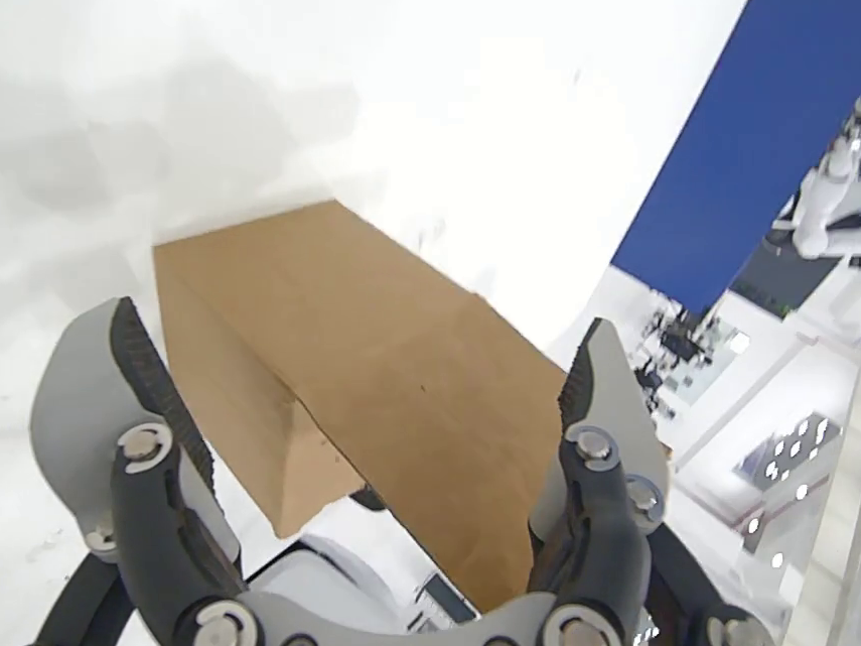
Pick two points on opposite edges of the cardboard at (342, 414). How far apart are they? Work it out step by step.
Actual span ≈ 10.7 cm
Edges: (271, 522), (437, 272)
Span in pixels = √((437 - 271)² + (522 - 272)²) = 300 px
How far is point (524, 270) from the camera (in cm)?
42.9
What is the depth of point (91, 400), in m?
0.086
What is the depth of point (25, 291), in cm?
13.7
